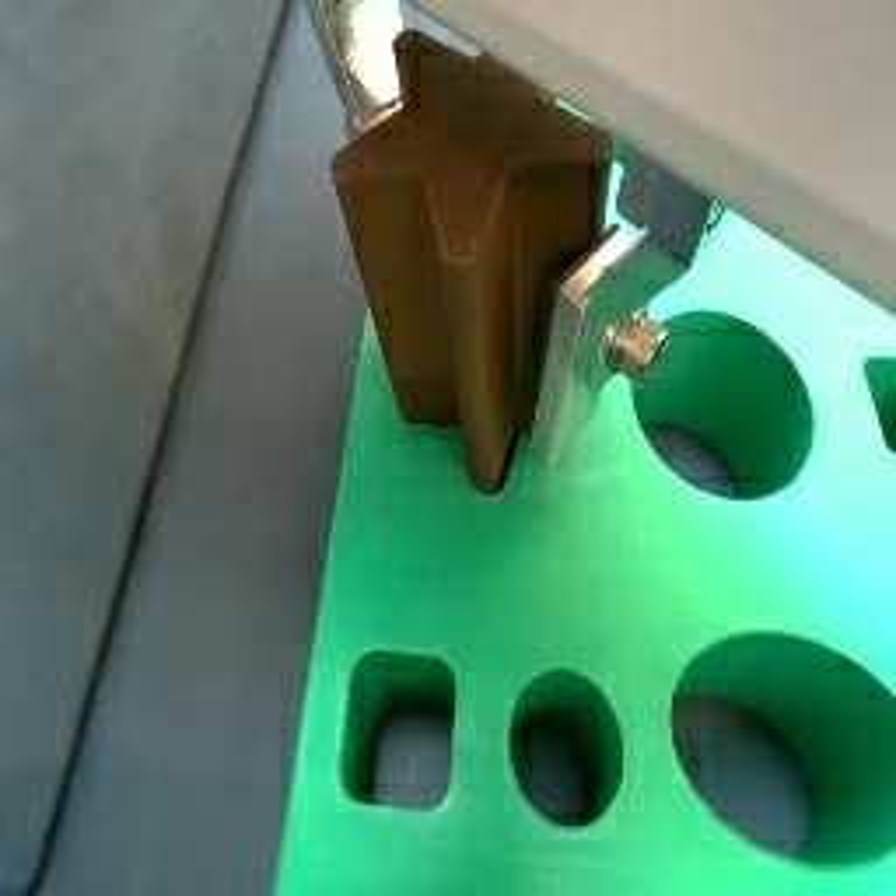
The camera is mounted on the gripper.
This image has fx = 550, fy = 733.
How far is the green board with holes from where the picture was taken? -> 5 inches
